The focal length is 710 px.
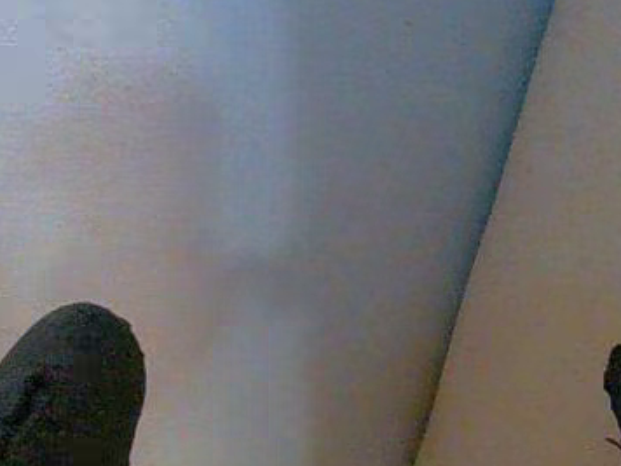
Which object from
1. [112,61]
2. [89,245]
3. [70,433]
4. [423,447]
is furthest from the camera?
[423,447]

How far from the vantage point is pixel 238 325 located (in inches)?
13.95

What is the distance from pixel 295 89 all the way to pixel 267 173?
0.039m

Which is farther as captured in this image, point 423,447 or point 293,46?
point 423,447

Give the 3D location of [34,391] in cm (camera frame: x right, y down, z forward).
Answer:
(-2.9, 1.7, 7.4)

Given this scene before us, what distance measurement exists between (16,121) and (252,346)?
0.543ft

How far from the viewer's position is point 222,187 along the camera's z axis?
29.0 cm

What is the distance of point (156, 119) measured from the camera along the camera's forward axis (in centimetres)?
26.4

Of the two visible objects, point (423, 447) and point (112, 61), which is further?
point (423, 447)

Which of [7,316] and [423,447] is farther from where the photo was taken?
[423,447]

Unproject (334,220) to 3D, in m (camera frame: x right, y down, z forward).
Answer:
(0.010, -0.005, 0.317)

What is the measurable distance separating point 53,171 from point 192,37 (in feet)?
0.250

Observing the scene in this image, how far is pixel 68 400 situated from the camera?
0.251 ft

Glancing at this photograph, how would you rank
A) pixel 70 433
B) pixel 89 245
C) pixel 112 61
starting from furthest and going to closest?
pixel 89 245 > pixel 112 61 > pixel 70 433

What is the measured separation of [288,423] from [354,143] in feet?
0.687

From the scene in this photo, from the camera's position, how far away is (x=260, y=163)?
28.5 cm

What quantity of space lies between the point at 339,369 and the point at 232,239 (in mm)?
127

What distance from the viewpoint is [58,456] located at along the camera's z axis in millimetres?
71

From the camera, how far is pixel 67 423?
2.93 inches

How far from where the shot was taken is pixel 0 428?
6.8 centimetres

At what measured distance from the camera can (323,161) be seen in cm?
29.1

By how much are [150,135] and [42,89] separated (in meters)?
0.039

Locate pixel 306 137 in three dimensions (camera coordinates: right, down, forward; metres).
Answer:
(-0.002, -0.036, 0.280)
